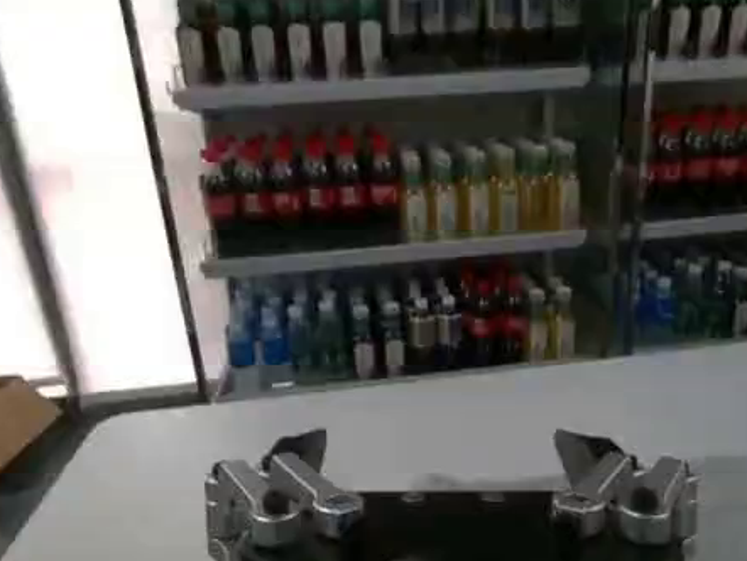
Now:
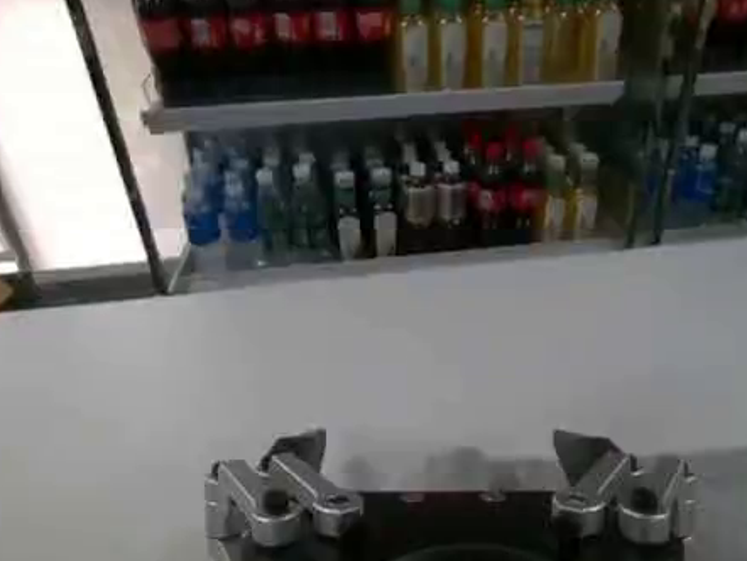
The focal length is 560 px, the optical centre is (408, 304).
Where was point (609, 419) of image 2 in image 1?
[520, 460]
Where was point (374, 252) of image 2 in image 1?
[385, 373]
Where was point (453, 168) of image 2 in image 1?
[451, 301]
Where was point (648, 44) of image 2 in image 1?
[602, 202]
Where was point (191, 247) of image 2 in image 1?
[231, 370]
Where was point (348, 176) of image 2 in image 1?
[364, 309]
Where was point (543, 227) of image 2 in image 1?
[530, 348]
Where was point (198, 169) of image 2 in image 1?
[238, 306]
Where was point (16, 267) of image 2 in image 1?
[66, 391]
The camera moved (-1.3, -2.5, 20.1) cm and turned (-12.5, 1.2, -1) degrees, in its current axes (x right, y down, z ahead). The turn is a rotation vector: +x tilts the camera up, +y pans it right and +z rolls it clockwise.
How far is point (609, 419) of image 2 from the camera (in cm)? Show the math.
In image 1: (520, 460)
Lens distortion: small
With the camera's turn undone = (520, 460) rotated by (12.5, -1.2, 1) degrees = (502, 335)
Disparity in x = 502 - 609 = -107 px
Pixels from centre = 502 - 408 = 94 px
Depth = (focal length · move right - pixels from centre · move ahead) / disparity = (560 · (-1.3) - 94 · 20.1) / (-107) = (-728 - 1889.4) / (-107) = -2617.4 / (-107) = 24.5 cm
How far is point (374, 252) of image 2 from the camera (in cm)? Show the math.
In image 1: (385, 373)
Lens distortion: small
With the camera's turn undone = (385, 373) rotated by (12.5, -1.2, 1) degrees = (373, 250)
Disparity in y = 250 - 252 = -2 px, too small to triangulate
Estimated depth ≈ 118.8 cm
